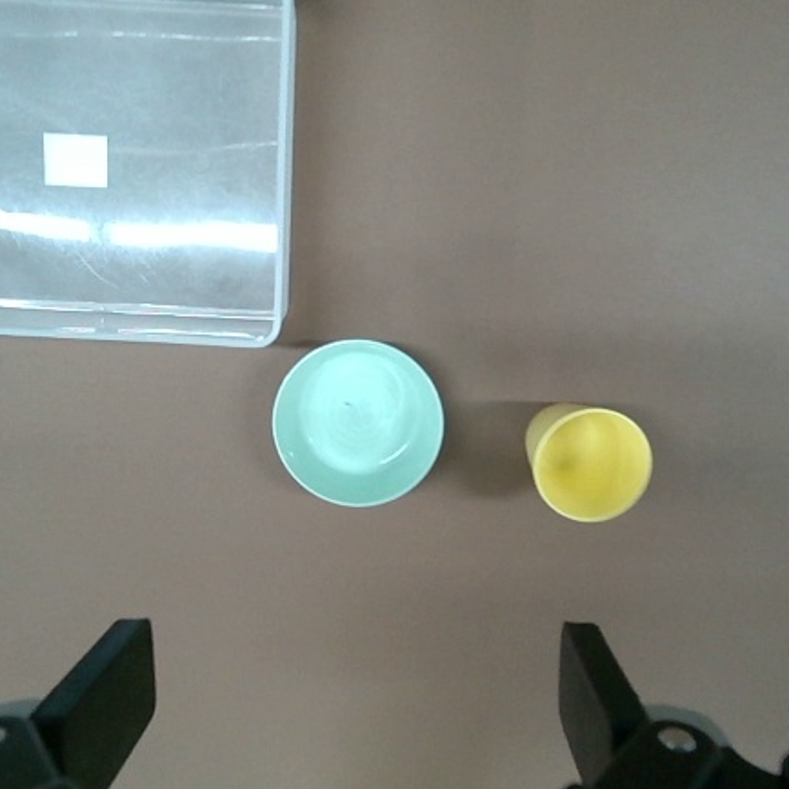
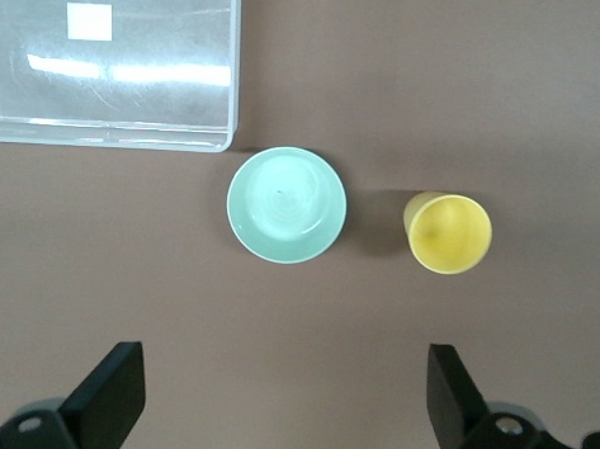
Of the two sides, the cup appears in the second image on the right.
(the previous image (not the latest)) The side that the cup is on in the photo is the right.
